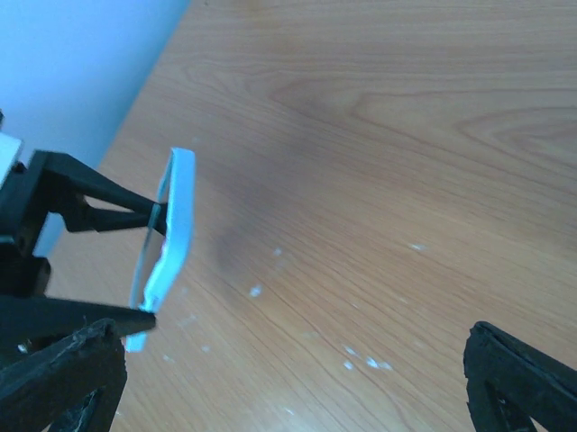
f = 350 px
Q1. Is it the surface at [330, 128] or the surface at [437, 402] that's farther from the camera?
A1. the surface at [330, 128]

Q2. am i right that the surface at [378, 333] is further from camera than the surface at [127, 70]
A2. nope

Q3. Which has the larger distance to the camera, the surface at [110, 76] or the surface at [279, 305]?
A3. the surface at [110, 76]

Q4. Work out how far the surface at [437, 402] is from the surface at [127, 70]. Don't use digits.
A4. sixty-seven centimetres

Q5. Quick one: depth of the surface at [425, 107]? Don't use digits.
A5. twenty-six centimetres

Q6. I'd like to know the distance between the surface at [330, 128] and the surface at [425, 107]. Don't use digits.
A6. eight centimetres

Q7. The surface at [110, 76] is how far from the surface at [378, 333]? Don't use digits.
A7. sixty-two centimetres

